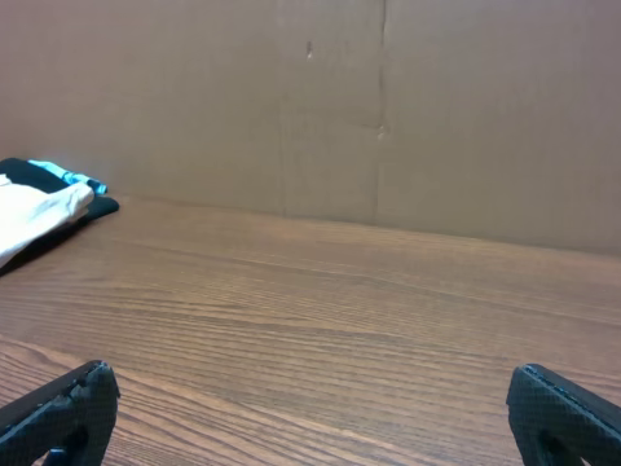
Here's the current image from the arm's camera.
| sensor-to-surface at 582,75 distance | 496 millimetres |
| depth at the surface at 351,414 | 323 millimetres |
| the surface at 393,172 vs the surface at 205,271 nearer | the surface at 205,271 |
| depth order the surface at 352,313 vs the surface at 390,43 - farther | the surface at 390,43 |
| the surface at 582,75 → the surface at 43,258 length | 720 millimetres |
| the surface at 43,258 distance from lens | 556 millimetres |
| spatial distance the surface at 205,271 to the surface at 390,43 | 378 millimetres |
